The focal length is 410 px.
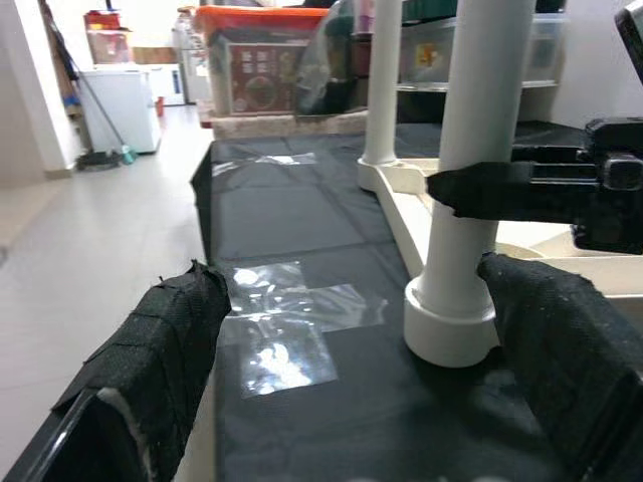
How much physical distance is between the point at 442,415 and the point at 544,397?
14.7 cm

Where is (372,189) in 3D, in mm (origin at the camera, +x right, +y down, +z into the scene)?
(63, -68, 537)

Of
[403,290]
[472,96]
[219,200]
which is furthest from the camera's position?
[219,200]

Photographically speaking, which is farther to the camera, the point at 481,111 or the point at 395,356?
the point at 395,356

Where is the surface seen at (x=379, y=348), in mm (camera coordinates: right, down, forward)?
(35, 69, 260)

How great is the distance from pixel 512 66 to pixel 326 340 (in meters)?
0.189

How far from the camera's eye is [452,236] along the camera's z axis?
0.212 m

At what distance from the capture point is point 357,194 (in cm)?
52.6

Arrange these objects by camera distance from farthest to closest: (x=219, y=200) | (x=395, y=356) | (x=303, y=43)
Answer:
(x=303, y=43), (x=219, y=200), (x=395, y=356)

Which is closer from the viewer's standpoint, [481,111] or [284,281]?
[481,111]

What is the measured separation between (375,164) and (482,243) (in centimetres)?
35.4

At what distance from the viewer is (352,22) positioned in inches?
45.70

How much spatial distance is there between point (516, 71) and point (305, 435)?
0.665 feet

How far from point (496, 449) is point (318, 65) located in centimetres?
112.3

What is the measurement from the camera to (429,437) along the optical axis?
198mm

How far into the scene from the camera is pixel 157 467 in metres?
0.069

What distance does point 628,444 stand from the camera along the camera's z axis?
0.203 ft

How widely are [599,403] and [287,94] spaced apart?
118.8 centimetres

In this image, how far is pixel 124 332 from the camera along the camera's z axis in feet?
0.232

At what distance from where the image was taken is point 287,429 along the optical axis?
204 mm

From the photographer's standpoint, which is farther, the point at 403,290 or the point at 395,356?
the point at 403,290

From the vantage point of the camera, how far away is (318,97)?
1.161m

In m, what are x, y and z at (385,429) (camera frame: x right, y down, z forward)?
(0.031, 0.095, 0.203)
